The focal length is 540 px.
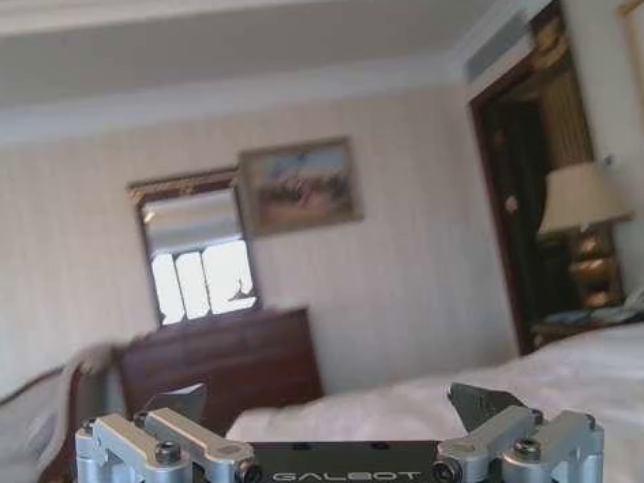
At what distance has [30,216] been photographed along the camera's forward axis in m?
3.41

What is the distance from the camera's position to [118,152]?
3562 mm

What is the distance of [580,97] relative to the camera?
115.04 inches

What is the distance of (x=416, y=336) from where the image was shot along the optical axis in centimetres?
383.0

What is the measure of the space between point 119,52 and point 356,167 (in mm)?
1714

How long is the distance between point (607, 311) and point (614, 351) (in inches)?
43.19

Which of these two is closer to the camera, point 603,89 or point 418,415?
point 418,415

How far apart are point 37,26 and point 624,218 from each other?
2982 mm

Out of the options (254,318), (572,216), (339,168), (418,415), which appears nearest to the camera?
(418,415)

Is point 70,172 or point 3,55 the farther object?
point 70,172

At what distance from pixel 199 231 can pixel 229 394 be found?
1.12 meters

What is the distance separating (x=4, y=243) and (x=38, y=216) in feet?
0.89

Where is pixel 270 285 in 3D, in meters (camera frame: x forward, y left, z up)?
(3.667, 0.353, -0.307)

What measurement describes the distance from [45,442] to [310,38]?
2756 millimetres

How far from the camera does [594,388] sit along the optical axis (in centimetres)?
136.8

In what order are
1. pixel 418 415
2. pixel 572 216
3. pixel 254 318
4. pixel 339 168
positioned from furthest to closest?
pixel 339 168 → pixel 254 318 → pixel 572 216 → pixel 418 415

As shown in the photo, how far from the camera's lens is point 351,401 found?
159.5cm

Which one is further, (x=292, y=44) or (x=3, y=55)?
(x=292, y=44)

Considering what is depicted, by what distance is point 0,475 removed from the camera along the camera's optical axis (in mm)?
2555

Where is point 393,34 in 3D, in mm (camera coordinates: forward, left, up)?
(3576, -460, 1335)

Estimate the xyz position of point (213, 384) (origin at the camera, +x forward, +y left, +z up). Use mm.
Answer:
(3060, 631, -829)

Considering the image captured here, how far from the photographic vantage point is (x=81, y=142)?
138.64 inches

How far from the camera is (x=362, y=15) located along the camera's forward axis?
3.23 m
